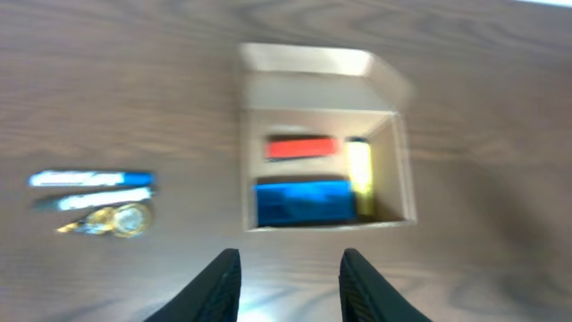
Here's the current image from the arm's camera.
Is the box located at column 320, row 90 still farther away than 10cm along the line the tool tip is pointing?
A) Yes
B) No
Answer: A) Yes
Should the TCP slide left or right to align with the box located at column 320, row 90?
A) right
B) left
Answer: A) right
